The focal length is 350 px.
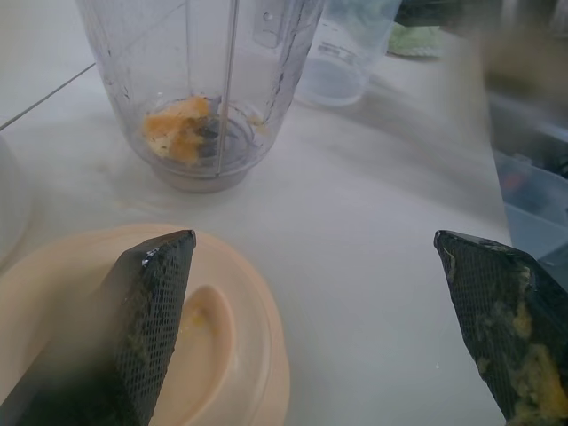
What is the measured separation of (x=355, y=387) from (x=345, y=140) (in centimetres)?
20.2

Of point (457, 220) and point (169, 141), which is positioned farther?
point (457, 220)

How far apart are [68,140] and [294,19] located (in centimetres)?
18.0

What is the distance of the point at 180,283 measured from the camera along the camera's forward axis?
0.286 feet

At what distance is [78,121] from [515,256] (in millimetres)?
279

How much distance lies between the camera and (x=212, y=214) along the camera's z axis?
22.1 centimetres

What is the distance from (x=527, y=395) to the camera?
0.062 meters

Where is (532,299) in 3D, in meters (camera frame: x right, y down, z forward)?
(0.045, 0.015, 0.061)

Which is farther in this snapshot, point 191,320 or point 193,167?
point 193,167

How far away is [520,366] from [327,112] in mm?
291

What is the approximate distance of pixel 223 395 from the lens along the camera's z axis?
135 mm

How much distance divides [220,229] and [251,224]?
0.020m

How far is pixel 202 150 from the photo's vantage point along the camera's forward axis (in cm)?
19.8

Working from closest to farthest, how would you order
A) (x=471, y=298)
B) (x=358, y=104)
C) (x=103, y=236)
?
(x=471, y=298), (x=103, y=236), (x=358, y=104)

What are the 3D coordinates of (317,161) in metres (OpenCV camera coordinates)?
(0.027, -0.043, 0.275)

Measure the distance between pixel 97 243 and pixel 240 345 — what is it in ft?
0.282

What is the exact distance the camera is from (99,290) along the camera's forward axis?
62 mm

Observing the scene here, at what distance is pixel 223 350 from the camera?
0.150 meters

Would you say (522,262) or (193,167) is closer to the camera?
(522,262)

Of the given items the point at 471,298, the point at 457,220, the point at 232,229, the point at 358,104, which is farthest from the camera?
the point at 358,104

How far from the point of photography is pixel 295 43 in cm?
16.5

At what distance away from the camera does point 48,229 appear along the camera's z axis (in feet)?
0.630

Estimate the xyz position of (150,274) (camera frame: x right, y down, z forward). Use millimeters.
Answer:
(-26, 11, 67)
